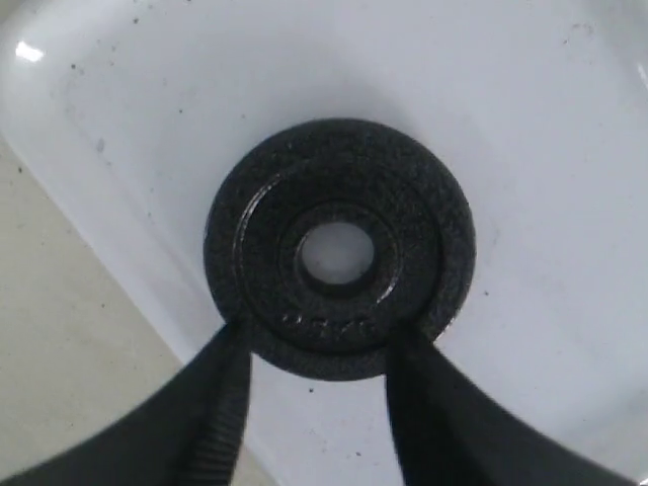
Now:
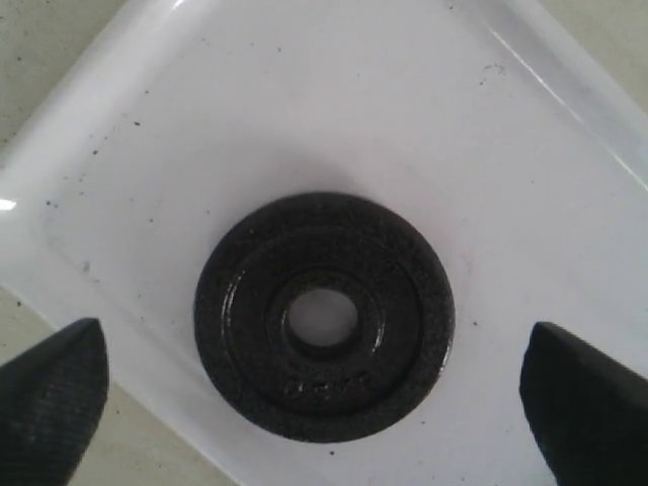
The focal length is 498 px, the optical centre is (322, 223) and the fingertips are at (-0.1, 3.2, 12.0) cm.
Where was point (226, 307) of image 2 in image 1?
[243, 220]
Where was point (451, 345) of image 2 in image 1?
[459, 309]
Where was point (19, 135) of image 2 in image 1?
out of view
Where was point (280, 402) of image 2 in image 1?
[276, 329]
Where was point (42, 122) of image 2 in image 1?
out of view
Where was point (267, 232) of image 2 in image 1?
[306, 150]
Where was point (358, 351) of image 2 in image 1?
[368, 295]
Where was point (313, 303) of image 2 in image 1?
[330, 237]
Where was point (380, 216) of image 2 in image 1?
[426, 160]
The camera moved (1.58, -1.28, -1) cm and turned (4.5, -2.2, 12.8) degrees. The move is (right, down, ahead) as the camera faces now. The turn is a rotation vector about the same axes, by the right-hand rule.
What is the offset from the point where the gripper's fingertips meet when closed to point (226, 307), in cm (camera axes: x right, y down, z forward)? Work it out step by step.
In image 1: (243, 220)
Lens distortion: small
Corrected for the turn = (243, 220) rotated by (-4.5, 2.2, -12.8) degrees = (268, 274)
Disparity in x = 268 - 226 = 42 px
Pixels from centre = 268 - 322 = -54 px
Depth = (focal length * move right - pixels from centre * move ahead) / disparity = (498 * 1.58 - (-54) * (-1)) / 42 = (786.84 - 54) / 42 = 732.84 / 42 = 17.4 cm
Right of the camera = (x - centre x) * depth / focal length = (226 - 322) * 17.4 / 498 = -3.4 cm
Down from the camera = (y - centre y) * depth / focal length = (307 - 223) * 17.4 / 498 = 2.9 cm
From the fingertips = (right, down, depth) - fingertips = (-3.4, 2.9, 17.4) - (-0.1, 3.2, 12.0) = (-3.3, -0.3, 5.4) cm
Between the fingers? no
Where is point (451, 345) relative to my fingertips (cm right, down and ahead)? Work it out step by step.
In image 1: (459, 309)
Lens distortion: small
Corrected for the turn = (459, 309) rotated by (-4.5, 2.2, -12.8) degrees = (502, 315)
Disparity in x = 502 - 451 = 51 px
Pixels from centre = 502 - 322 = 180 px
Depth = (focal length * move right - pixels from centre * move ahead) / disparity = (498 * 1.58 - 180 * (-1)) / 51 = (786.84 - (-180)) / 51 = 966.84 / 51 = 19.0 cm
Right of the camera = (x - centre x) * depth / focal length = (451 - 322) * 19.0 / 498 = 4.9 cm
Down from the camera = (y - centre y) * depth / focal length = (345 - 223) * 19.0 / 498 = 4.7 cm
From the fingertips = (right, down, depth) - fingertips = (4.9, 4.7, 19.0) - (-0.1, 3.2, 12.0) = (5.0, 1.5, 7.0) cm
Between the fingers? no
